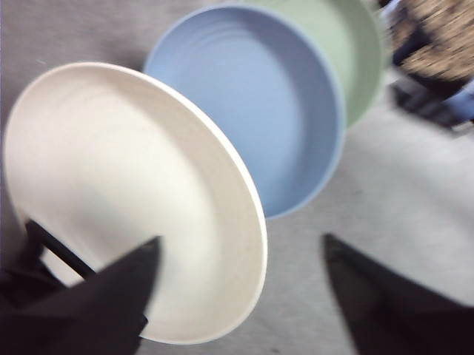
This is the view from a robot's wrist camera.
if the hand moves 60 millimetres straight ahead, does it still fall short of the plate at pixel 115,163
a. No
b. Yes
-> b
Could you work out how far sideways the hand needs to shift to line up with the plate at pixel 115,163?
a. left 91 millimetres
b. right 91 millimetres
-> a
